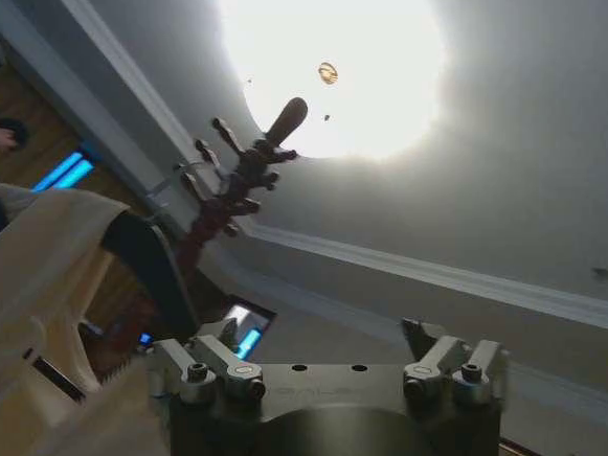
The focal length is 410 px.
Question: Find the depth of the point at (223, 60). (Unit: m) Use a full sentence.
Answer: The camera sees the point at (223, 60) at a depth of 2.72 m.

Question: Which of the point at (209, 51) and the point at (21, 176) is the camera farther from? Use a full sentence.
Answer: Depth comparison of the point at (209, 51) and the point at (21, 176): the farther is the point at (21, 176).

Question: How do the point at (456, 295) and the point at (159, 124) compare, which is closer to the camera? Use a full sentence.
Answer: In this photo, of the point at (456, 295) and the point at (159, 124), the one closer to the camera is the point at (456, 295).

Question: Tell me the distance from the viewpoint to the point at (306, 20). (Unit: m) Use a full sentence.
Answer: The range from the camera to the point at (306, 20) is 2.07 m.

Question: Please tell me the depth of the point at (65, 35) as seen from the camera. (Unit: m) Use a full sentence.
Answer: The point at (65, 35) has a depth from the camera of 3.43 m.

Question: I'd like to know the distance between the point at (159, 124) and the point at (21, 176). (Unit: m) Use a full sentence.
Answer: The point at (159, 124) and the point at (21, 176) sit about 1.93 m from each other.

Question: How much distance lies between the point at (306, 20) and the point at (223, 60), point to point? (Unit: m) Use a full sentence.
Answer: The vector from the point at (306, 20) to the point at (223, 60) has a length of 0.84 m.

